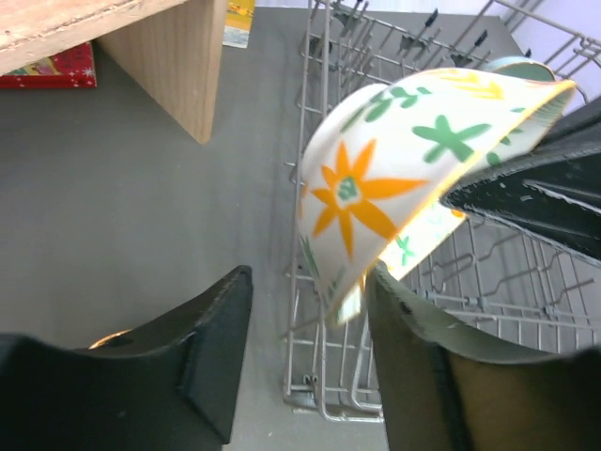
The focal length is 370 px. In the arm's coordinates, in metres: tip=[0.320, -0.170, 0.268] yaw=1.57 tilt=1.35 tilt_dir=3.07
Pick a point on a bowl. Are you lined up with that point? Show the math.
Bowl: pixel (394, 188)
Spot straight below the gripper: (307, 273)
Offset right in the image ~ 0.004 m
Offset up in the image ~ 0.002 m
Image right, in the arm's axes = (cos(yaw), sin(yaw)) = (cos(1.57), sin(1.57)) = (0.001, 1.000)
Image up, in the arm's axes = (-sin(yaw), cos(yaw)) = (-1.000, 0.001)
Move = offset right * image right + offset up * image up = 0.004 * (0.001, 1.000) + 0.002 * (-1.000, 0.001) = (-0.002, 0.004) m
New position = tip + move = (0.320, -0.170) + (-0.002, 0.004) = (0.318, -0.166) m
Distance to move = sqrt((-0.002)**2 + 0.004**2) = 0.004 m
Lined up (within 0.02 m)? 0.004 < 0.02, so yes
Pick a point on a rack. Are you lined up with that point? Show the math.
Rack: pixel (310, 376)
Spot straight below the gripper: (307, 273)
Offset right in the image ~ 0.079 m
Offset up in the image ~ -0.019 m
Image right, in the arm's axes = (cos(yaw), sin(yaw)) = (cos(1.57), sin(1.57)) = (0.001, 1.000)
Image up, in the arm's axes = (-sin(yaw), cos(yaw)) = (-1.000, 0.001)
Move = offset right * image right + offset up * image up = 0.079 * (0.001, 1.000) + (-0.019) * (-1.000, 0.001) = (0.019, 0.079) m
New position = tip + move = (0.320, -0.170) + (0.019, 0.079) = (0.339, -0.091) m
Distance to move = sqrt(0.019**2 + 0.079**2) = 0.081 m
Lined up (within 0.02 m)? 0.081 >= 0.02, so no
